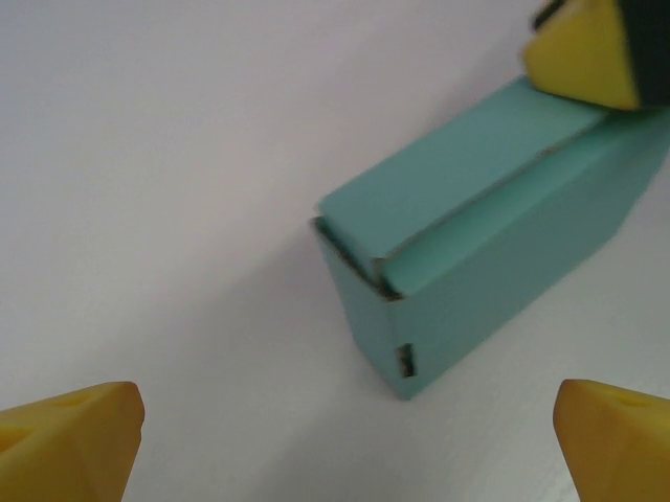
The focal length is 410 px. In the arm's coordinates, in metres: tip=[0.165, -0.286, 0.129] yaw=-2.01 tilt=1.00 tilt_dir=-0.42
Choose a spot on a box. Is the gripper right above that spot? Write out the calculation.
Box: at (492, 231)
Spot straight below the gripper: (347, 451)
Gap right in the image ≈ 0.046 m
Gap up in the image ≈ 0.050 m
Image right, in the arm's axes = (cos(yaw), sin(yaw)) = (cos(-2.01), sin(-2.01)) = (-0.425, -0.905)
Image up, in the arm's axes = (-sin(yaw), cos(yaw)) = (0.905, -0.425)
Move = gap right * image right + gap up * image up = 0.046 * (-0.425, -0.905) + 0.050 * (0.905, -0.425) = (0.026, -0.063) m
Goal = tip + move = (0.165, -0.286) + (0.026, -0.063) = (0.191, -0.349) m
Distance to move = sqrt(0.026^2 + (-0.063)^2) = 0.068 m
Lined up (within 0.02 m)? 0.068 >= 0.02, so no
